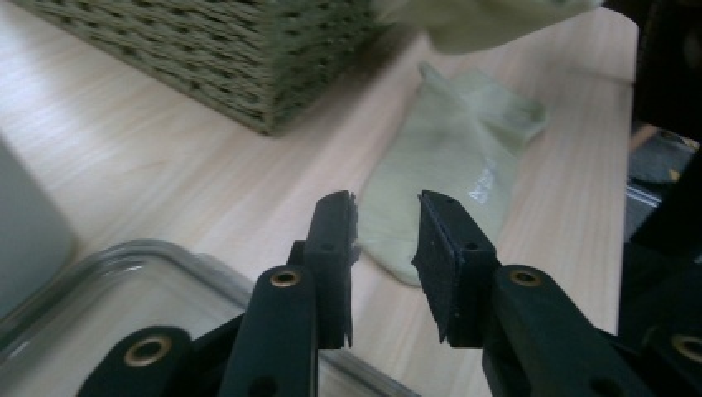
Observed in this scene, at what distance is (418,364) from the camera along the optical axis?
147 mm

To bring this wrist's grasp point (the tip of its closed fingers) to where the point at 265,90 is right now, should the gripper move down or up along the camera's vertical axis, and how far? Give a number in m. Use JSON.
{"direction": "up", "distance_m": 0.063}

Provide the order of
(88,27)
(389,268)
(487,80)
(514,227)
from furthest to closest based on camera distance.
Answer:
(487,80) > (88,27) > (514,227) > (389,268)

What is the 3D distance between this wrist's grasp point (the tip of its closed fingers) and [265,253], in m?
0.075

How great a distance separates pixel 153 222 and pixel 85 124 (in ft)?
0.264

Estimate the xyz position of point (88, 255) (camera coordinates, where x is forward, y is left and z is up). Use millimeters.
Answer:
(155, 114, -25)

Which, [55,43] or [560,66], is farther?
[560,66]

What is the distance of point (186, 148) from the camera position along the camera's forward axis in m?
0.197

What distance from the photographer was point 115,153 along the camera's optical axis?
18.9 cm

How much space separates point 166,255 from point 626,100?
347 millimetres

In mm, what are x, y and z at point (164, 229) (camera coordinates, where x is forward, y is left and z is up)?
(167, 87, -14)

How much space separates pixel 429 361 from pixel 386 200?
8.2 cm

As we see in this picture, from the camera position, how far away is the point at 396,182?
0.203 metres

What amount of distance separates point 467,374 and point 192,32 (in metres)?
0.206

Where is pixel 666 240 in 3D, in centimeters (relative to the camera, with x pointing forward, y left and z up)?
(38.4, -33.9, -4.5)

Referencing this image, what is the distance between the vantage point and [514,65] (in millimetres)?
294

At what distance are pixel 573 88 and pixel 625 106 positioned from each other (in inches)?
1.62

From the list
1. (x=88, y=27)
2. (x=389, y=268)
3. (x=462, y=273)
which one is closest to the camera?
(x=462, y=273)

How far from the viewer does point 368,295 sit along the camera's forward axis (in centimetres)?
16.2

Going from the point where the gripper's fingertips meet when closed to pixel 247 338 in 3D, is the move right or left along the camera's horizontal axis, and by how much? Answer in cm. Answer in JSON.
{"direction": "left", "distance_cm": 2.5}

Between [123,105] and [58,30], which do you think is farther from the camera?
[58,30]

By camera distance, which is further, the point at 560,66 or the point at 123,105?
the point at 560,66

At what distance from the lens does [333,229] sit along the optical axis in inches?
3.14

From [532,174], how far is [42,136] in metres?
0.279

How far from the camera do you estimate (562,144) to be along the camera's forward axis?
0.801 ft

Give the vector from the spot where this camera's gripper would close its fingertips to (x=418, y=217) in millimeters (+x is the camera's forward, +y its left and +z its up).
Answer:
(78, -26, -3)

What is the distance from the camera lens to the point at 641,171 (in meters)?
1.188
